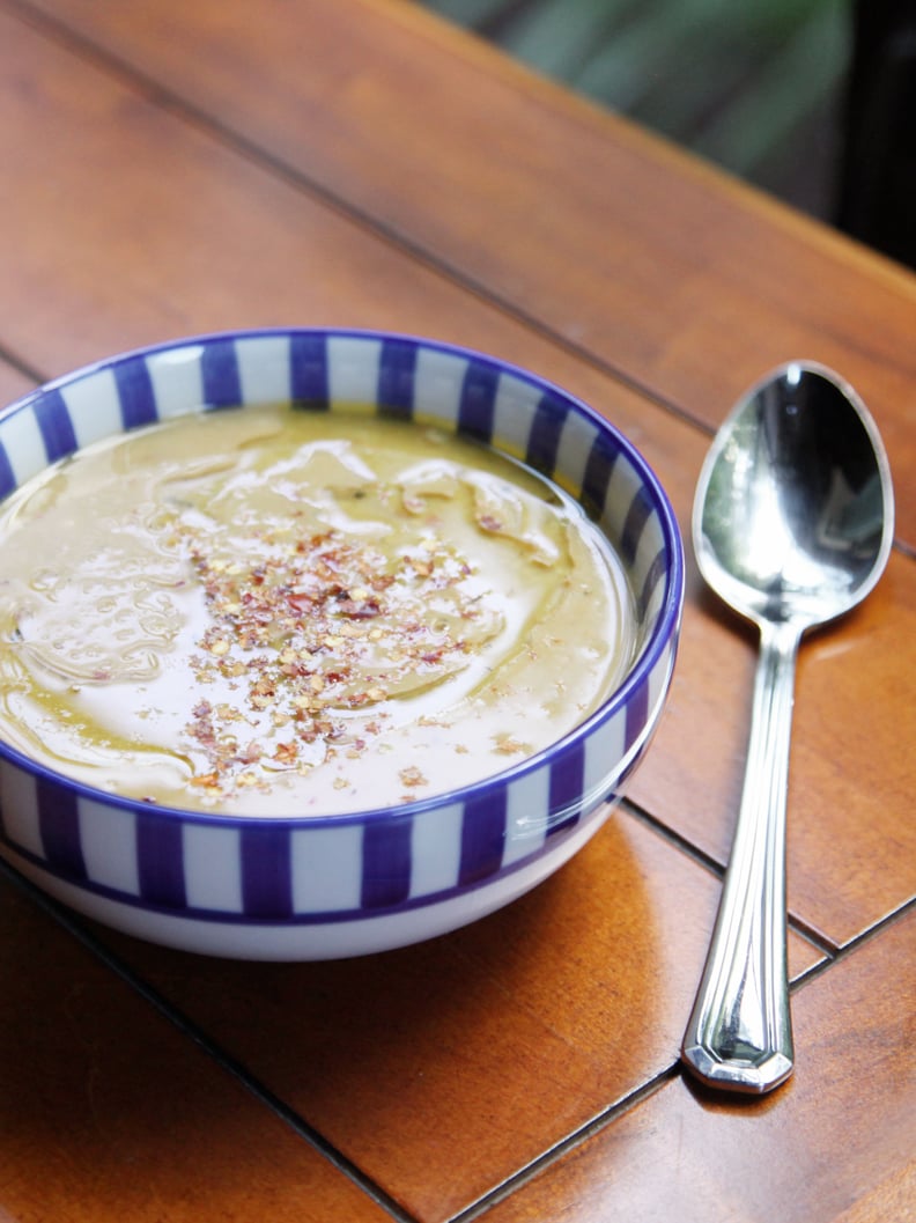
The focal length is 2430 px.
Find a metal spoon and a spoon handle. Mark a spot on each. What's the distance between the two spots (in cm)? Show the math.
Metal spoon: at (789, 586), depth ≈ 51.2 cm
Spoon handle: at (754, 904), depth ≈ 44.2 cm
Gap in the image plane ≈ 6.1 cm
Depth gap = 51.2 − 44.2 = 7.0 cm
Total distance = √(gap in the image plane² + depth gap²) = √(6.1² + 7.0²) = 9.3 cm
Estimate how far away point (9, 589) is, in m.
0.464
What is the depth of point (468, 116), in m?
0.653
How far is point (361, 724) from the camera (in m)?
0.433
